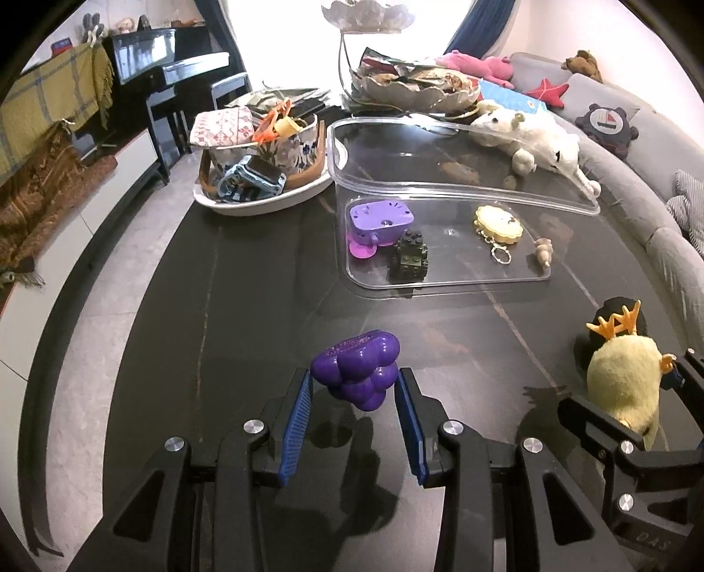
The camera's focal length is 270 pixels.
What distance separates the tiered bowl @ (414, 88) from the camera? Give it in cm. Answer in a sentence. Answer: From the lens, the tiered bowl @ (414, 88) is about 35.0 centimeters away.
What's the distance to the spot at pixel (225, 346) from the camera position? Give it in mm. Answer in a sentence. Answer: The spot at pixel (225, 346) lies at roughly 187 millimeters from the camera.
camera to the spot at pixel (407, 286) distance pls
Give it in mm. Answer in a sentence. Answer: The estimated depth of the spot at pixel (407, 286) from the camera is 215 millimeters.
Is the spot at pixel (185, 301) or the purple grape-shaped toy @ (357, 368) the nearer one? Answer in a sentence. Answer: Looking at the spot at pixel (185, 301) and the purple grape-shaped toy @ (357, 368), the camera sits closer to the purple grape-shaped toy @ (357, 368).
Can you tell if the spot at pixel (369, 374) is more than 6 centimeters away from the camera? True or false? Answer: true
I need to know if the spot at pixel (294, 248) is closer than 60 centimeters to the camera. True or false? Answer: true
